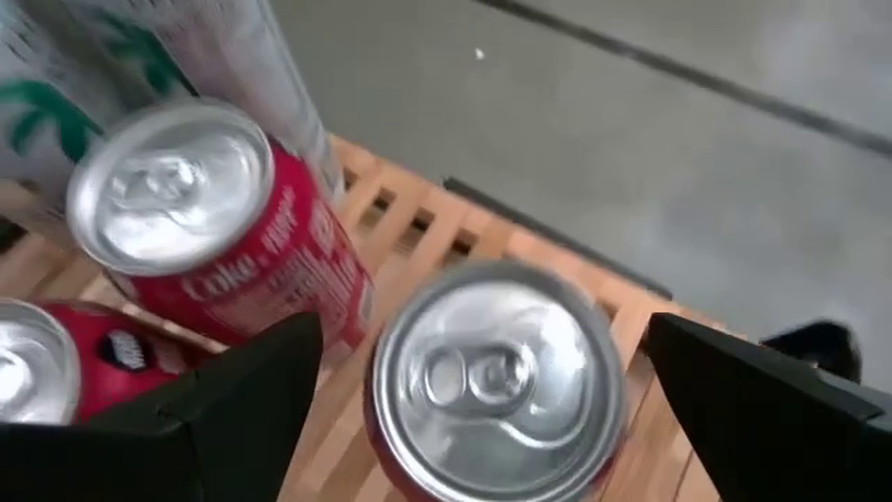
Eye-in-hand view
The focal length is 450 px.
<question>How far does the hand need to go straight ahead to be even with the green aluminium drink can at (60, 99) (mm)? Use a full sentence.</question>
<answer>Looking down the gripper's axis, the fingertips are behind the green aluminium drink can at (60, 99) by 38 millimeters.</answer>
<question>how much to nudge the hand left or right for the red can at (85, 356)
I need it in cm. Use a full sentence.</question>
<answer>The side-to-side move that centers the gripper on the red can at (85, 356) is 9.9 centimeters left.</answer>
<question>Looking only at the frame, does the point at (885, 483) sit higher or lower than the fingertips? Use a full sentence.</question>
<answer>In the frame, the point at (885, 483) appears lower than the fingertips.</answer>
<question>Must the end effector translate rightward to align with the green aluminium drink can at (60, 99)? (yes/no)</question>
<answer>no</answer>
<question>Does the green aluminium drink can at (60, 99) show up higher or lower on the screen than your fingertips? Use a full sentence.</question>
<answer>The green aluminium drink can at (60, 99) is higher in the picture.</answer>
